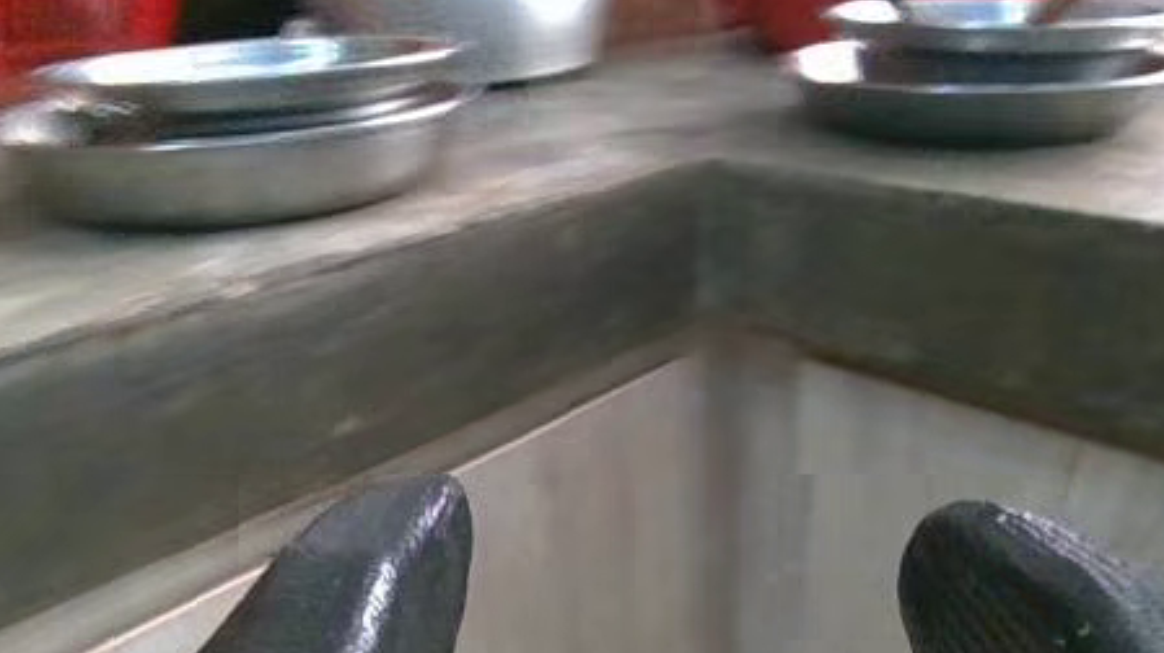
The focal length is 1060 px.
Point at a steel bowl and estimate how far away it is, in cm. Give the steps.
Location: (234, 180)
Endpoints: (13, 170), (440, 153)
Size in pixels = sqrt((440 - 13)^2 + (170 - 153)^2) = 427 px
True size: about 15.7 cm
Depth = focal length * true size / size in pixels = 1060 * 15.7 / 427 = 39.0 cm
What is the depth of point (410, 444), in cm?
38.7
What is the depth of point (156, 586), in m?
0.328
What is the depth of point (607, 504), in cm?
48.5
